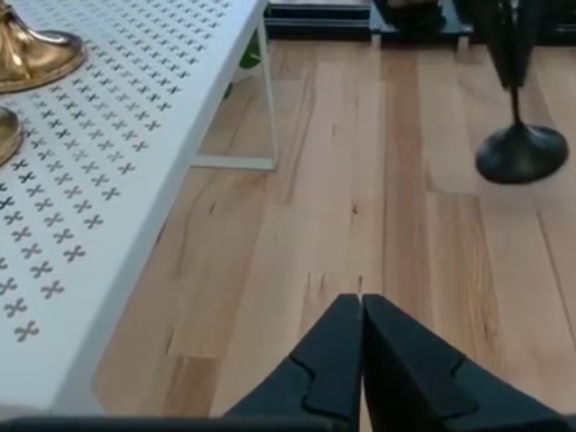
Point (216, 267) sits 0.380 metres from the camera.
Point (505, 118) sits 0.506 metres from the camera.
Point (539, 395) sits 0.289 metres from the camera.
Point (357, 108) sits 0.536 metres from the camera.
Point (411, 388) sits 0.066 metres from the camera.
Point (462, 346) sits 0.317 metres from the camera.
